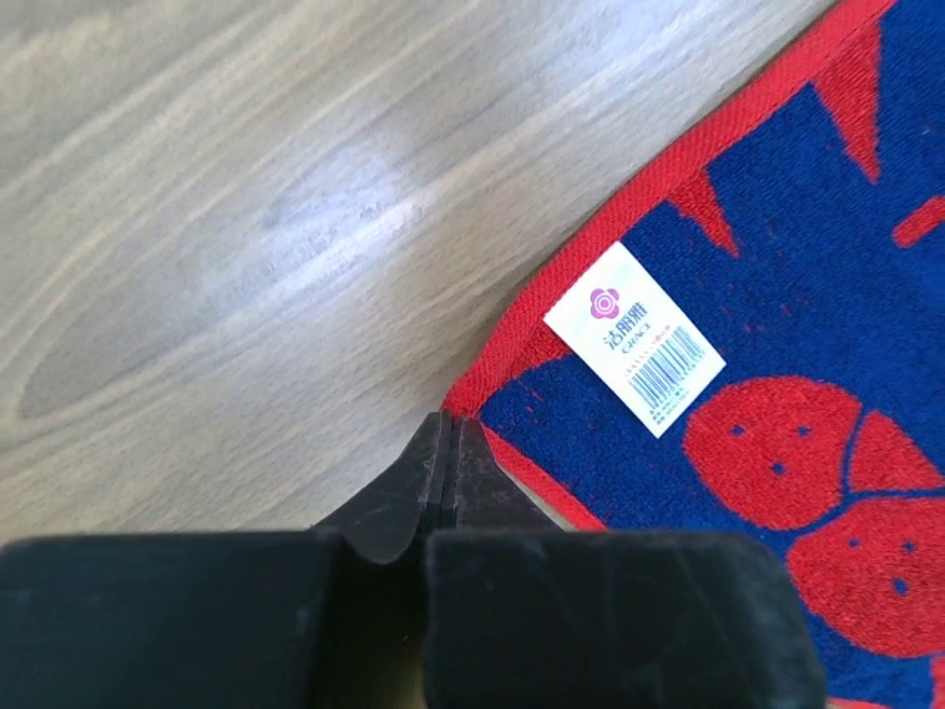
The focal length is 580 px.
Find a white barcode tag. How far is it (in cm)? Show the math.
Pixel: (622, 324)
Edges: (599, 375), (674, 304)
Span in the image = sqrt((674 - 599)^2 + (375 - 304)^2) = 103 px
Real span: about 2.9 cm
Depth = focal length * real span / span in the image = 580 * 2.9 / 103 = 16.3 cm
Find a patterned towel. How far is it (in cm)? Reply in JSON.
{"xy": [786, 222], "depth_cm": 15.5}
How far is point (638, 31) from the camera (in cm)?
14.3
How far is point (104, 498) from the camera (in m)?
0.179
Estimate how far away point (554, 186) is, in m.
0.154
